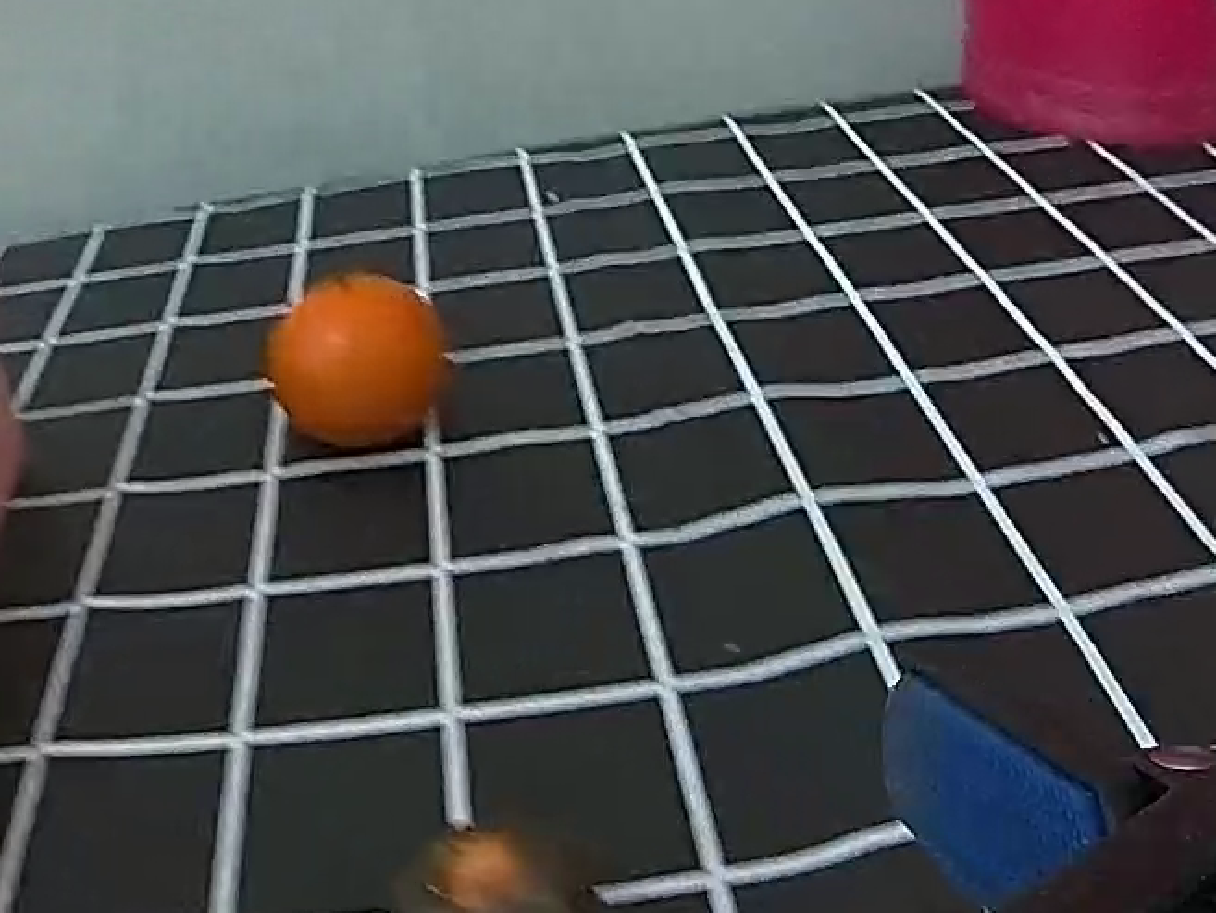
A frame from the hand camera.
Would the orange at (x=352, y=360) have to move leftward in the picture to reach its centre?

no

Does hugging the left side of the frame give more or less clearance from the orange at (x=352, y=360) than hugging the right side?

less

